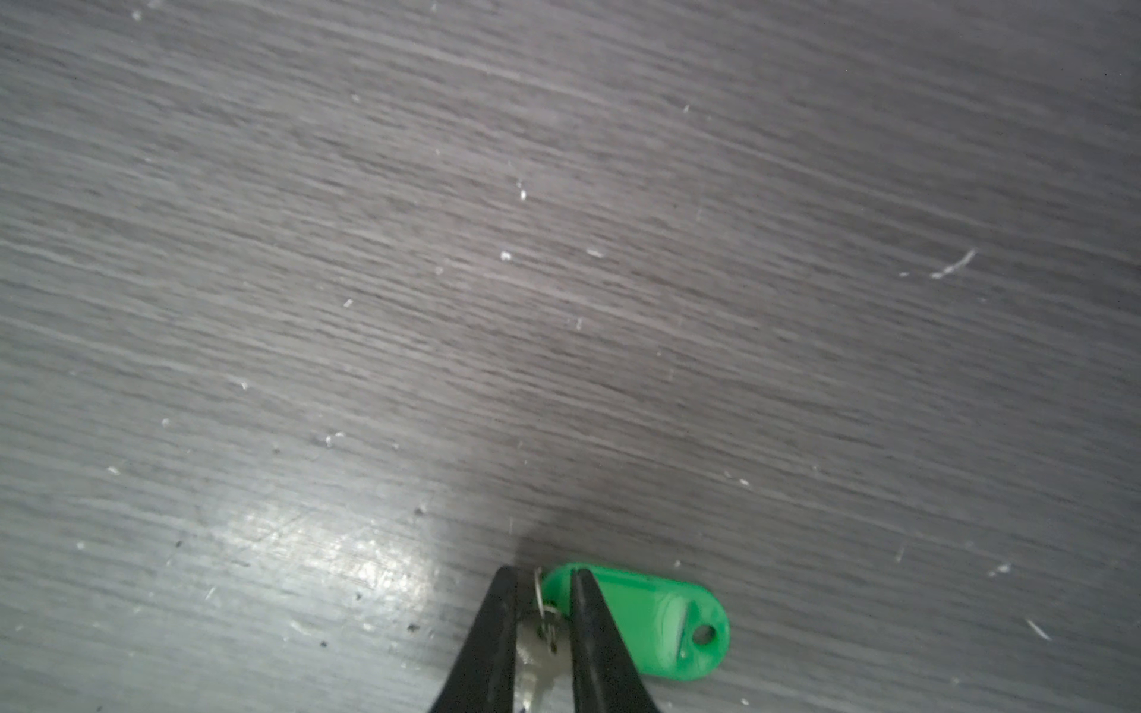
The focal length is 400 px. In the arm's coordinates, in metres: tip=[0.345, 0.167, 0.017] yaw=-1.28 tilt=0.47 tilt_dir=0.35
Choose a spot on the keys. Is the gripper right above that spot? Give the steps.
Keys: pixel (642, 622)
Going straight down, the gripper lands at: (540, 582)
Error right in the image ≈ 0.025 m
Error up in the image ≈ -0.010 m
Image right, in the arm's axes = (cos(yaw), sin(yaw)) = (cos(-1.28), sin(-1.28)) = (0.287, -0.958)
Image up, in the arm's axes = (-sin(yaw), cos(yaw)) = (0.958, 0.287)
Move = error right × image right + error up × image up = 0.025 × (0.287, -0.958) + (-0.010) × (0.958, 0.287) = (-0.002, -0.027) m
Target = tip + move = (0.345, 0.167) + (-0.002, -0.027) = (0.343, 0.140) m
Distance to move = √((-0.002)² + (-0.027)²) = 0.027 m
Lined up (within 0.02 m)? 0.027 ≥ 0.02, so no
